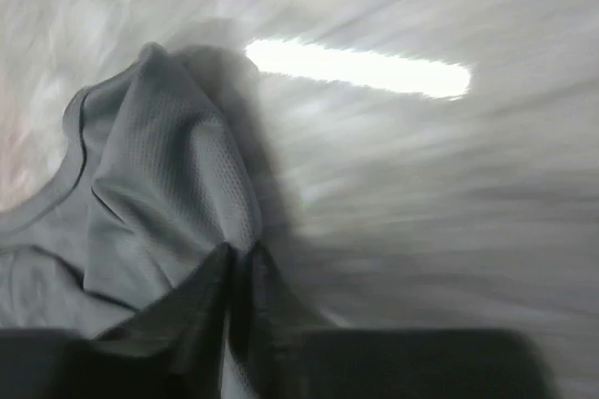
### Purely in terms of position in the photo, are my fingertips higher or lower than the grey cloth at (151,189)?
Lower

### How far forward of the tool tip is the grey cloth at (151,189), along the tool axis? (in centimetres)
1.9 cm

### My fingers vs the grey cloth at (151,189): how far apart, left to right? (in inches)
Left: 1.2 in

